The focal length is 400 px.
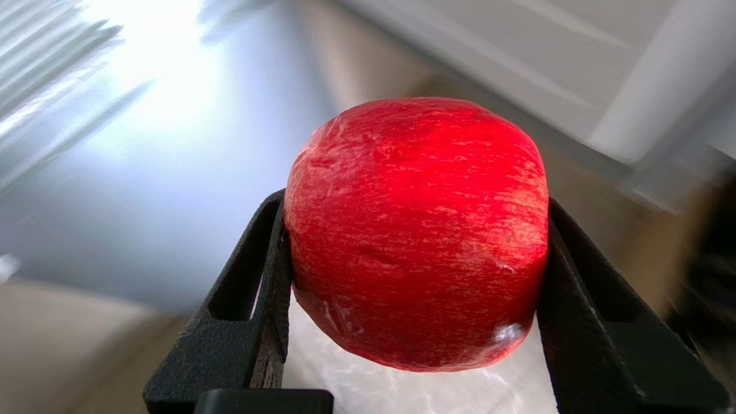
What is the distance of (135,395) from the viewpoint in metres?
1.06

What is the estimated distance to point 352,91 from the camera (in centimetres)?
102.6

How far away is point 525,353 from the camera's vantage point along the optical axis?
0.98 metres

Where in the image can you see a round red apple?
(415, 230)

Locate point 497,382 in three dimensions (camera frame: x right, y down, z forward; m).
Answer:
(0.328, 0.445, 0.999)

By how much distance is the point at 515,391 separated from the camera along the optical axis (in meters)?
0.99

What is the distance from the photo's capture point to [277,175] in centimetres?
91.3

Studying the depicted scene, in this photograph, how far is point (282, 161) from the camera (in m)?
0.89

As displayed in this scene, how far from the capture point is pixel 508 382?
0.99 metres

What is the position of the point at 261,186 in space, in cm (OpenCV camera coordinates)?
(-23.8, -4.5, 89.7)

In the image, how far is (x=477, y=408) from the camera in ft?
3.25
